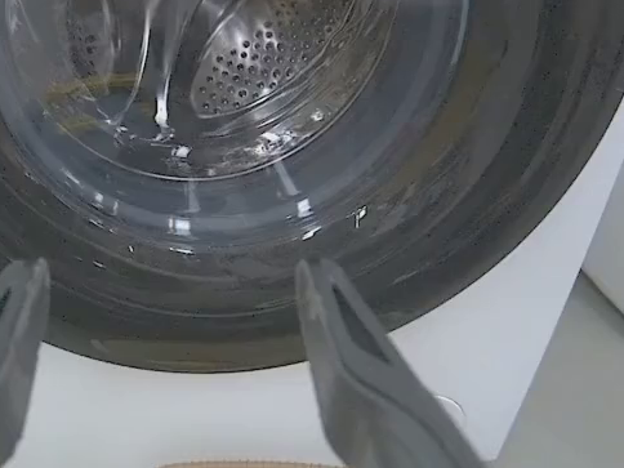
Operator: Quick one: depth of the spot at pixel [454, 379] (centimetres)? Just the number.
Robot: 61
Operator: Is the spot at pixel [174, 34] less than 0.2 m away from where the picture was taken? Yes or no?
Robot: No
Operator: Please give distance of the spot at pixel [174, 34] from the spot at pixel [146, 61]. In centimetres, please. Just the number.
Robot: 3
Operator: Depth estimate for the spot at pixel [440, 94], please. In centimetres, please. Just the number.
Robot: 45
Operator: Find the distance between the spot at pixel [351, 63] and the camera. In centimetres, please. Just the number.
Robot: 47
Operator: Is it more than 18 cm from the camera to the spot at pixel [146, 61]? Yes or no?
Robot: Yes
